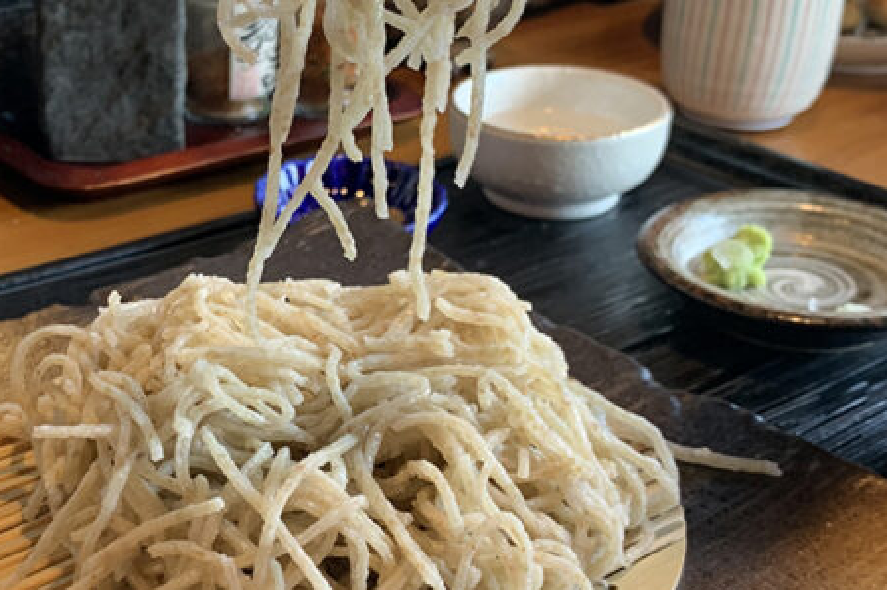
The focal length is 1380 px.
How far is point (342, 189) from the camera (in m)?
0.497
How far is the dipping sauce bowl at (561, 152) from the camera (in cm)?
49.8
